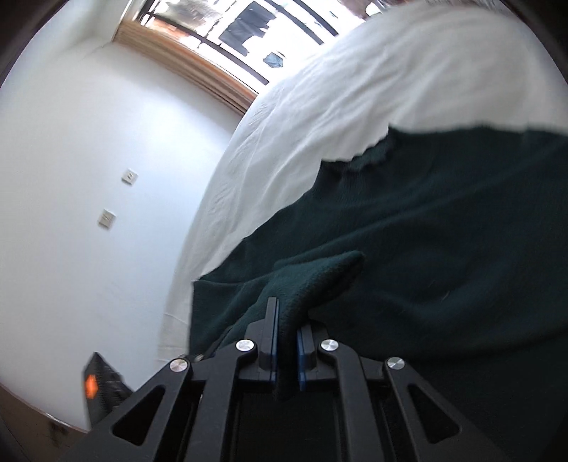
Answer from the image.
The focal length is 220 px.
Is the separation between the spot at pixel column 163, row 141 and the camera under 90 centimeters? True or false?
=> false
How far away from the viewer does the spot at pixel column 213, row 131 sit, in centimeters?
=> 172.1 centimeters
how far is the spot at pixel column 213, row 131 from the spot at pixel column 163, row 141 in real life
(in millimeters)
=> 530 millimeters
